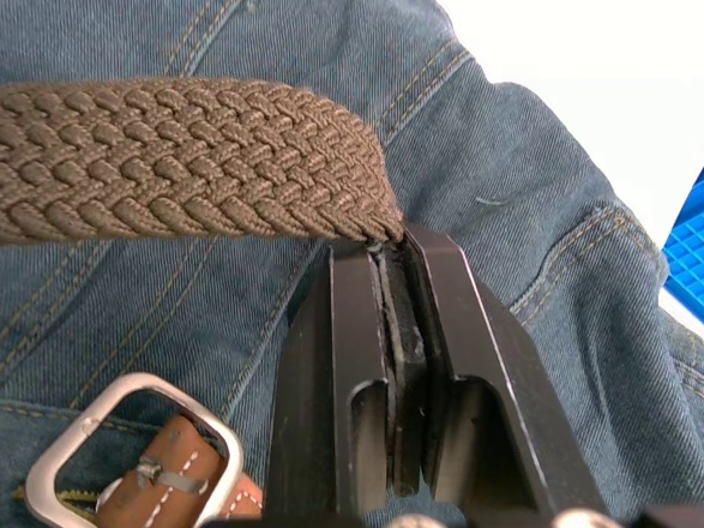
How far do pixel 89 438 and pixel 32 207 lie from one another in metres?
0.07

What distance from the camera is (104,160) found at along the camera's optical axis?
0.232 ft

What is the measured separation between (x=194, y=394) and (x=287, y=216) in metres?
0.07

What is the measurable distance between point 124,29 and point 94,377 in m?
0.10

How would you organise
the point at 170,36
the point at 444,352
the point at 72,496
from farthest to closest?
1. the point at 170,36
2. the point at 72,496
3. the point at 444,352

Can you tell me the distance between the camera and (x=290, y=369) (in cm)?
6.3

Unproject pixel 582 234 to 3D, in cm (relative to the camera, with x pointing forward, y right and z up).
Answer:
(15.6, 7.6, 1.0)

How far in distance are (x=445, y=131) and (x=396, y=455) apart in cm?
11.5

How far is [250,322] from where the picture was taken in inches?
5.11

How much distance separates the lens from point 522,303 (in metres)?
0.15

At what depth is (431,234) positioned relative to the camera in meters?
0.08

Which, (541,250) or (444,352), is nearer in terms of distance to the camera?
(444,352)

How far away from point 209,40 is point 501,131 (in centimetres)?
10.0

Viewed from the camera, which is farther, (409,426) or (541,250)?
(541,250)

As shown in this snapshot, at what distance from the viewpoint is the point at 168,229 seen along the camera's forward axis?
7.0 cm

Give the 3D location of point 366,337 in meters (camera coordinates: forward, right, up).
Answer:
(0.063, 0.002, -0.010)

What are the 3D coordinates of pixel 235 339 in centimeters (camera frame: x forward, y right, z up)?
(12.8, -3.2, -2.0)

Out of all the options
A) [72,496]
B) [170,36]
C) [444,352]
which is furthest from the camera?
[170,36]

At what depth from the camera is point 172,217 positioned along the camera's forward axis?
6.9 centimetres

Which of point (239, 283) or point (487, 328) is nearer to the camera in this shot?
point (487, 328)

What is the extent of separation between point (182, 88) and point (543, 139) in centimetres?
12.4

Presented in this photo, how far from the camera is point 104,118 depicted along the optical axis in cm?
7.2

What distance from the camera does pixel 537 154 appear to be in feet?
0.52
